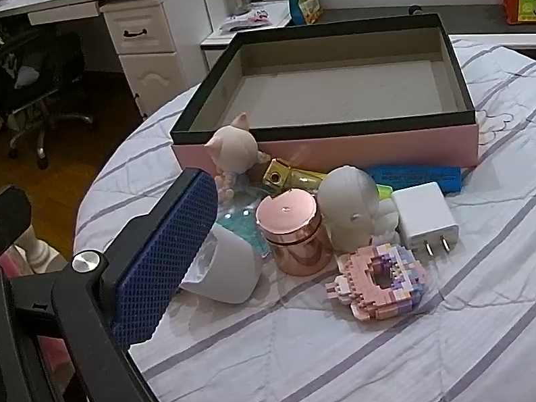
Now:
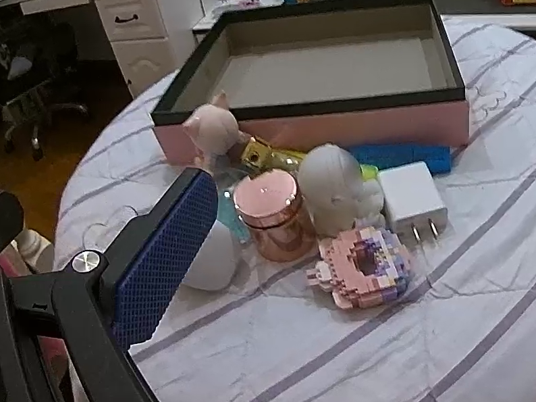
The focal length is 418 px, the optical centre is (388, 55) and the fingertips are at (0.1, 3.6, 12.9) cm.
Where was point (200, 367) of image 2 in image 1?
[224, 376]
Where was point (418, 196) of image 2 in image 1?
[430, 214]
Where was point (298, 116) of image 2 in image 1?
[315, 137]
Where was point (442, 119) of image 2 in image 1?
[452, 141]
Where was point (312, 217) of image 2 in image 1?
[329, 234]
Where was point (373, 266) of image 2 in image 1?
[389, 280]
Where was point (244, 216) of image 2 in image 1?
[265, 232]
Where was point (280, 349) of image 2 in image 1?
[301, 359]
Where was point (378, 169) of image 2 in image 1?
[392, 188]
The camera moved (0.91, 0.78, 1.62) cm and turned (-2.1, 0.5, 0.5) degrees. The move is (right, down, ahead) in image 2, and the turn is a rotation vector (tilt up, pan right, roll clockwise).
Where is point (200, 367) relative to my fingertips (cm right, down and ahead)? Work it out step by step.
Same point in image 1: (224, 376)
Lens distortion: too large to triangulate
Estimated depth ≈ 17.5 cm
Right of the camera ≈ -11.0 cm
Down from the camera ≈ 18.3 cm
From the fingertips = (right, down, depth) - fingertips = (-11.0, 18.3, 17.5) - (0.1, 3.6, 12.9) = (-11.1, 14.7, 4.6) cm
Would the fingertips close on that exact spot? no
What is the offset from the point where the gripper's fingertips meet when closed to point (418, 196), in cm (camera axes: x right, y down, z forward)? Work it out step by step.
Same point in image 1: (430, 214)
Lens distortion: too large to triangulate
Estimated depth ≈ 27.6 cm
Right of the camera ≈ 2.1 cm
Down from the camera ≈ 9.7 cm
From the fingertips = (right, down, depth) - fingertips = (2.1, 9.7, 27.6) - (0.1, 3.6, 12.9) = (2.0, 6.1, 14.7) cm
Would the fingertips close on that exact spot? no
